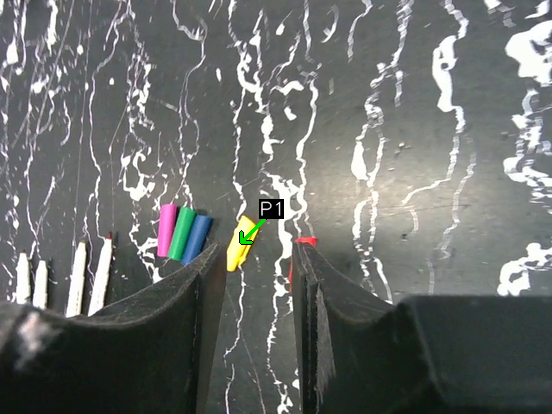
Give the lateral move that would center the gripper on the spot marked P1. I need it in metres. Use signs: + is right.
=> -0.017
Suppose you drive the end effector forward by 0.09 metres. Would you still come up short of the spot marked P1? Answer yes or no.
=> No
